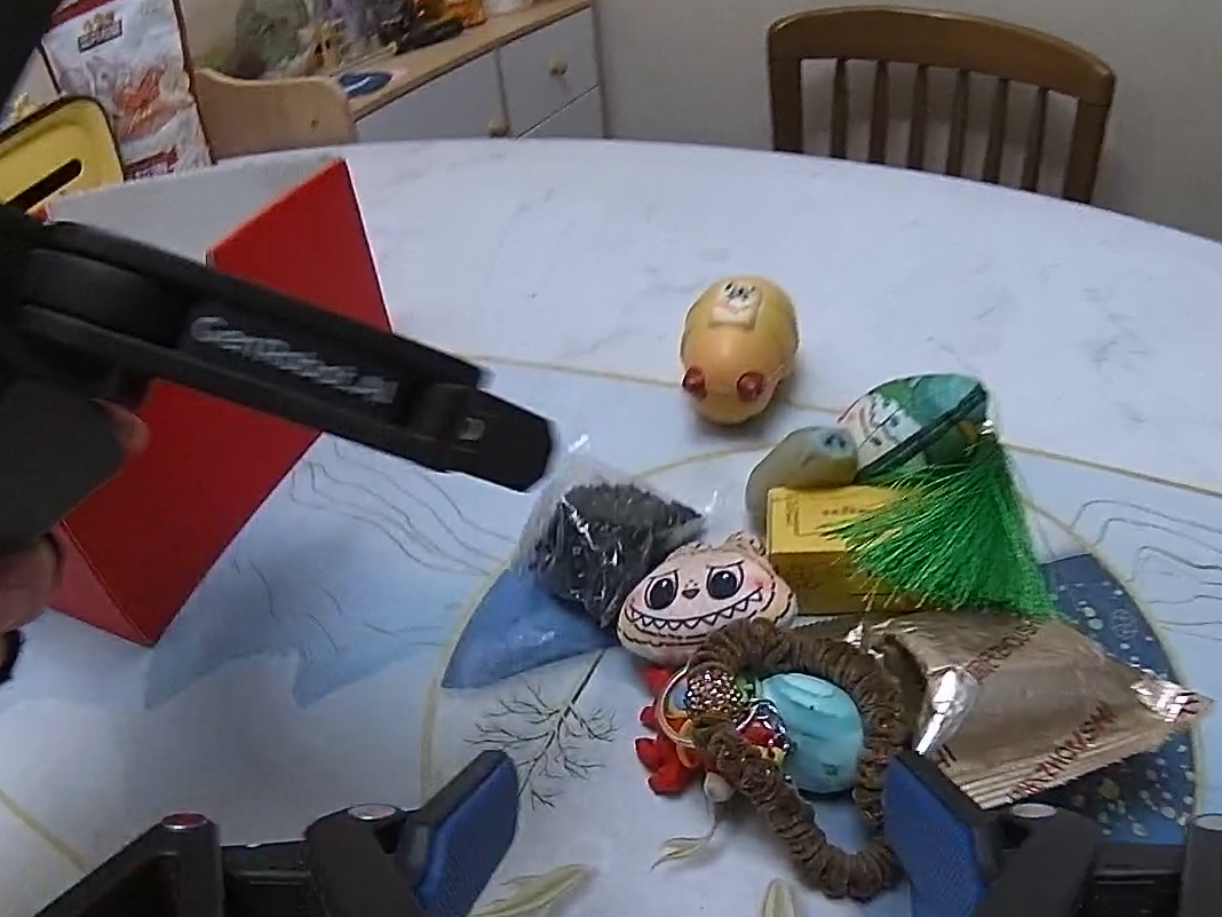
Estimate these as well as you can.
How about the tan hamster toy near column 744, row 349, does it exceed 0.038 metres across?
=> Yes.
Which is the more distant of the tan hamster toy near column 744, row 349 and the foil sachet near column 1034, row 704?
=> The tan hamster toy.
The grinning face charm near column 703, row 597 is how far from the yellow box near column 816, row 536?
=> 4.3 centimetres.
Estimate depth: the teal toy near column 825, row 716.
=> 22.2 centimetres.
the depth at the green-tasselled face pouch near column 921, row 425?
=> 26.4 centimetres.
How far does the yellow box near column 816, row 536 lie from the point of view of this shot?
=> 26.2 centimetres.
